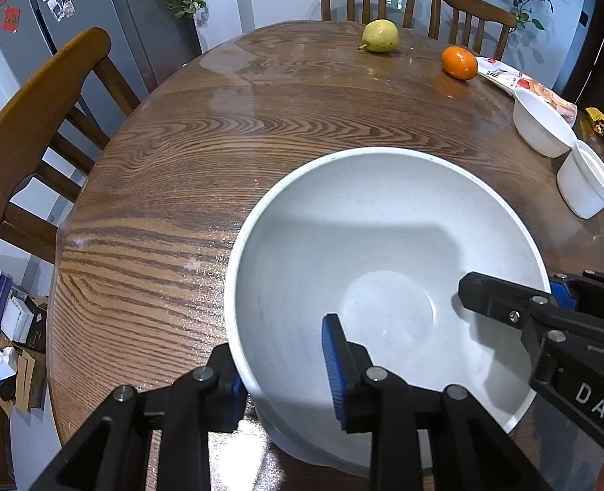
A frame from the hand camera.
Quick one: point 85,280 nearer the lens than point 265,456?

No

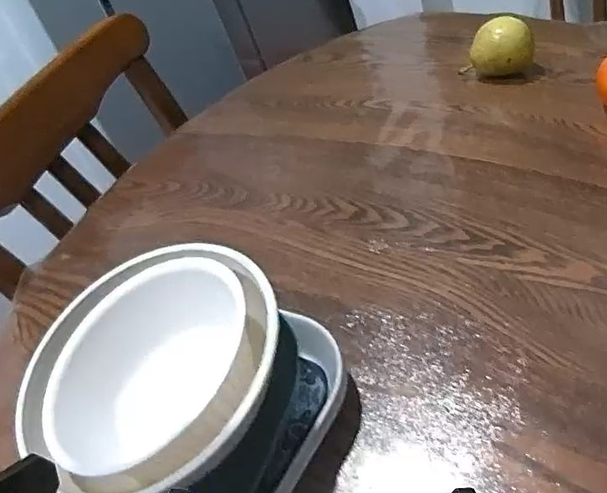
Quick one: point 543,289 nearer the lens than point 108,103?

Yes

